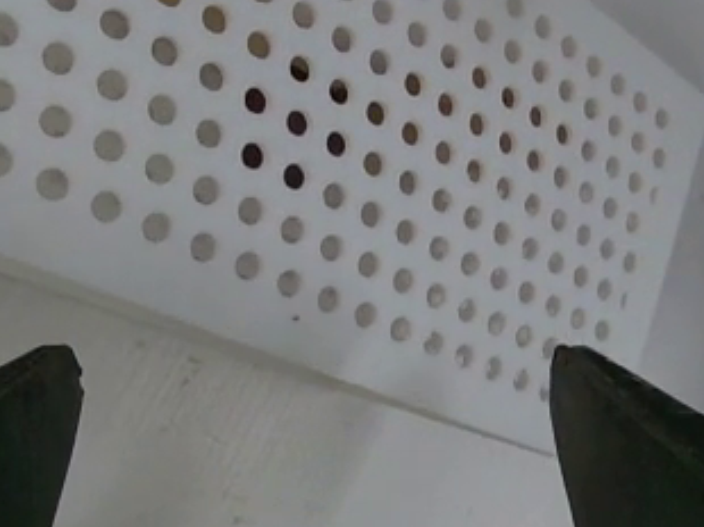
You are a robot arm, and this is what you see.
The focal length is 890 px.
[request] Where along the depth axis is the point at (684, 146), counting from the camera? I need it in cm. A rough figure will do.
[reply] 22 centimeters
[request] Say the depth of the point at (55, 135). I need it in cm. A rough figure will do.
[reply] 13 centimeters
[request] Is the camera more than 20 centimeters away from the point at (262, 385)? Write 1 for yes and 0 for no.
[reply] 1
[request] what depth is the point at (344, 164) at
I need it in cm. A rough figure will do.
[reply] 16 centimeters
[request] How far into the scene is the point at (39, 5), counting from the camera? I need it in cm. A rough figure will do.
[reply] 13 centimeters
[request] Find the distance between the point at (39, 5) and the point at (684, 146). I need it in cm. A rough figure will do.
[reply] 16 centimeters
